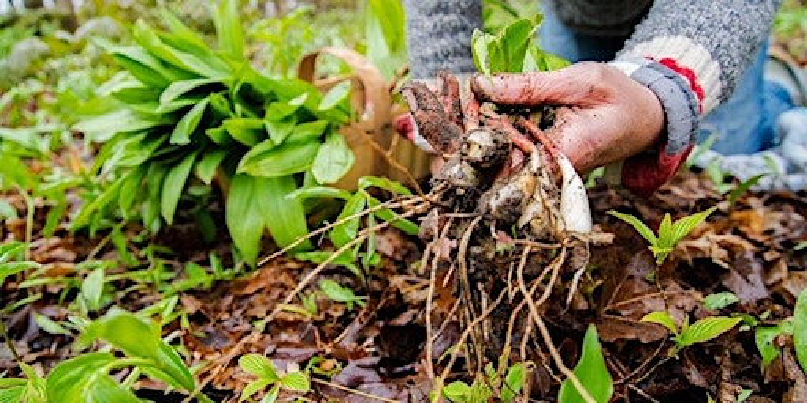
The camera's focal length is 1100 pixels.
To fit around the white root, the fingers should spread 0.02 metres.
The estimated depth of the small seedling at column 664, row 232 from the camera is 0.87 metres.
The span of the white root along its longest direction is 0.06 metres.
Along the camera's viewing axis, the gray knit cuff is 0.91 metres out.
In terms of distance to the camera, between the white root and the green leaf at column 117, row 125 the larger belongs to the green leaf.
